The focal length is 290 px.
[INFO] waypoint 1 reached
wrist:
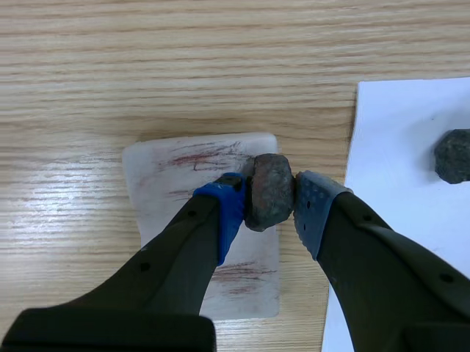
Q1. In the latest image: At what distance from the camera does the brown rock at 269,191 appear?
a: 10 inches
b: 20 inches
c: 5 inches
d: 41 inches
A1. c: 5 inches

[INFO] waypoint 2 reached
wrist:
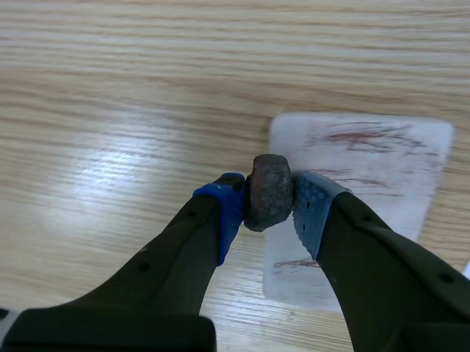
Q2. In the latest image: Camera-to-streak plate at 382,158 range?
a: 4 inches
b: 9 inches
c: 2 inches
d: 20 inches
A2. a: 4 inches

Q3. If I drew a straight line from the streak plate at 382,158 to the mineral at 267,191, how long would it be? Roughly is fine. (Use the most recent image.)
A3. 2 inches

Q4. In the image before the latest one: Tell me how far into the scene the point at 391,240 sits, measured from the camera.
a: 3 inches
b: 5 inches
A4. a: 3 inches

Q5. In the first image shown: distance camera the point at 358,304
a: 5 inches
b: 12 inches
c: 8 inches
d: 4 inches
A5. d: 4 inches

